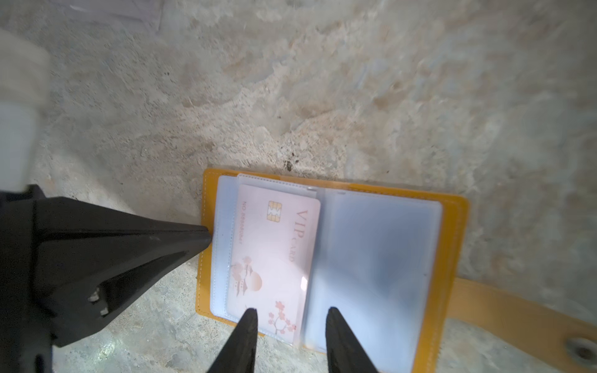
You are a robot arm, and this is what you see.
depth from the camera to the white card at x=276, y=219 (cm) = 13.3
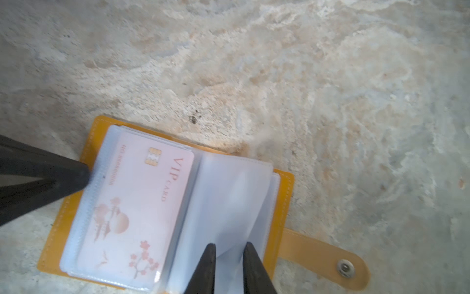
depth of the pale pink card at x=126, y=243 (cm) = 11.3
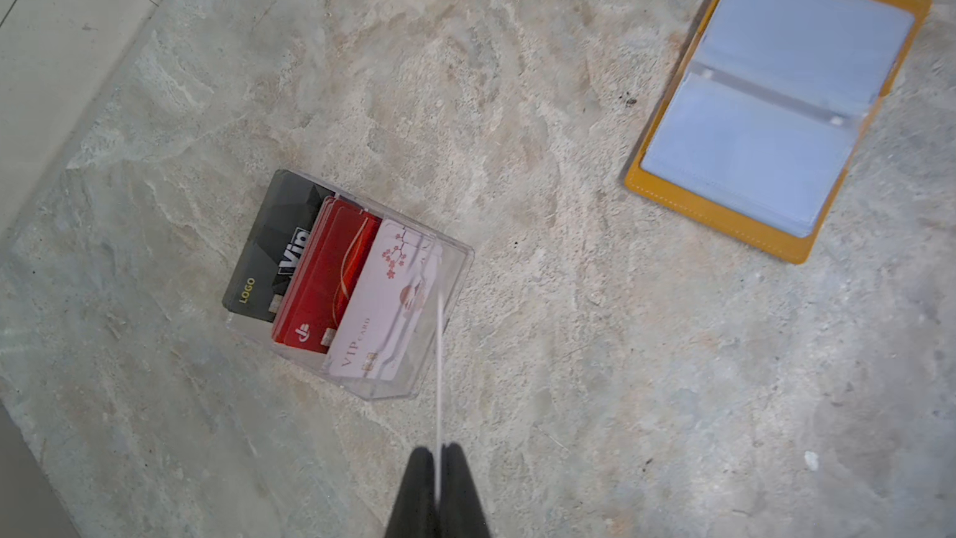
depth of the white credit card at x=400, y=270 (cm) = 26.5
